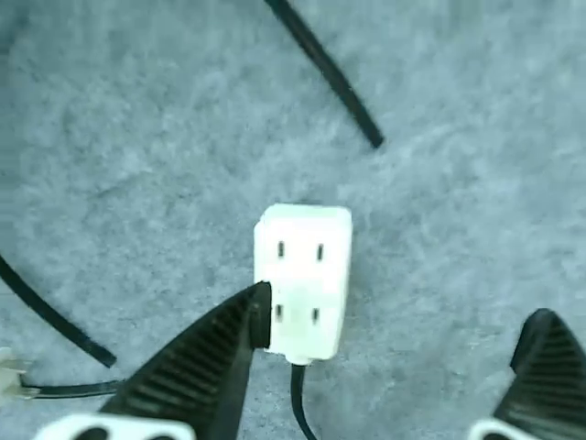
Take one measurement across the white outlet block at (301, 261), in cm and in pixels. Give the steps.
Real size ≈ 5.6 cm
Opposite edges: (297, 364), (304, 204)
Size in pixels = sqrt((304 - 297)^2 + (364 - 204)^2) = 160 px
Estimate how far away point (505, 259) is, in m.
0.147
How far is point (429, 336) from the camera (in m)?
0.162
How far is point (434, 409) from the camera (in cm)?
17.6
